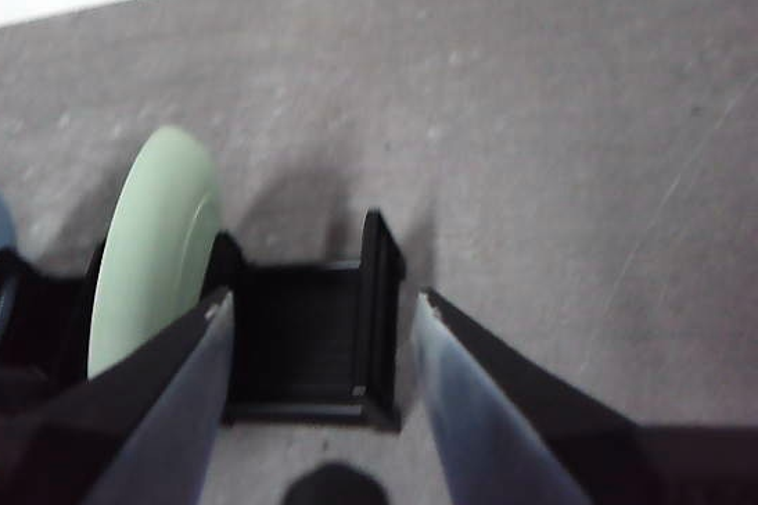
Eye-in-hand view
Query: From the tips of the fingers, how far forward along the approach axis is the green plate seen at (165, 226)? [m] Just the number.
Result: 0.169
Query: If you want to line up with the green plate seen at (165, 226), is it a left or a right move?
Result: left
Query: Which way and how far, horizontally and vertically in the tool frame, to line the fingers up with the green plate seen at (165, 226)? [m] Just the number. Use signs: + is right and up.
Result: -0.080, -0.062
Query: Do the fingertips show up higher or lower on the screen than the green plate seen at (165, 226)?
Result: lower
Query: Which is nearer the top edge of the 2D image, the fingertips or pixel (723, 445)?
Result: the fingertips
